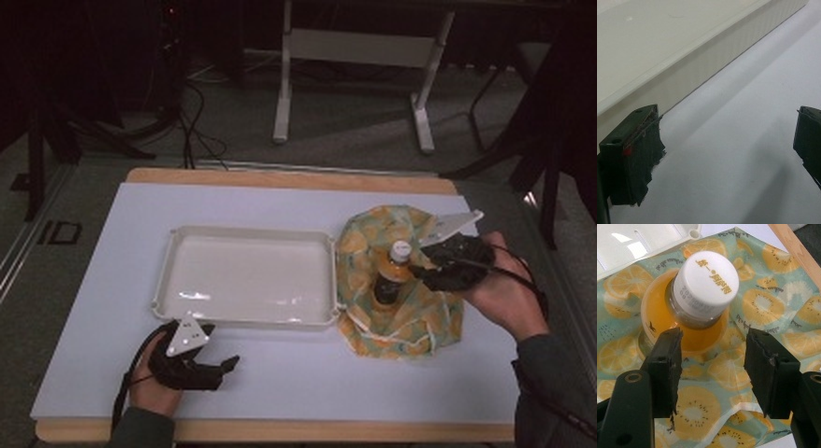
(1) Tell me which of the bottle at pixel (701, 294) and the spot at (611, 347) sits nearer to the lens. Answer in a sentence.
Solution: The bottle at pixel (701, 294) is the nearer one.
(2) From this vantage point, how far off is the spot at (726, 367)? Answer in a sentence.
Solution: Its depth is about 19.1 centimeters.
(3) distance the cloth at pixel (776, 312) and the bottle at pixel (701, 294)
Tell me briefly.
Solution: Somewhere around 15.2 centimeters.
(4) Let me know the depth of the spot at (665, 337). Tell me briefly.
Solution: Maybe 8.8 centimeters.
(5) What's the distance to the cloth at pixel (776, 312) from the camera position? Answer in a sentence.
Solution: The cloth at pixel (776, 312) sits about 22.5 centimeters away.
